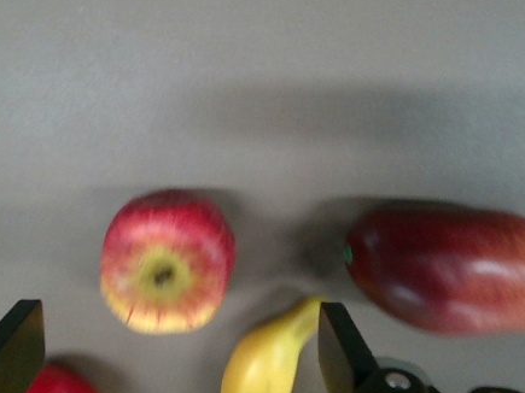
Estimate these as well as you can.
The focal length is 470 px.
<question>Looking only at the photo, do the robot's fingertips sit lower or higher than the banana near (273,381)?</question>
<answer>Higher</answer>
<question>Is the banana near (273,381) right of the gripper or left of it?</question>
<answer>Right</answer>
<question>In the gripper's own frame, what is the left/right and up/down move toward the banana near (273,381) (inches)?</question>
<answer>Right: 2 inches, down: 3 inches</answer>
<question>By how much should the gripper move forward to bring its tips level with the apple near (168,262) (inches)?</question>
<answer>About 2 inches</answer>
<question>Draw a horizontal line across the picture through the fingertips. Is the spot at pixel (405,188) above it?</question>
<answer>Yes</answer>
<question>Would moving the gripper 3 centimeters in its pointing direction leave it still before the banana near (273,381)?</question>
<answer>Yes</answer>
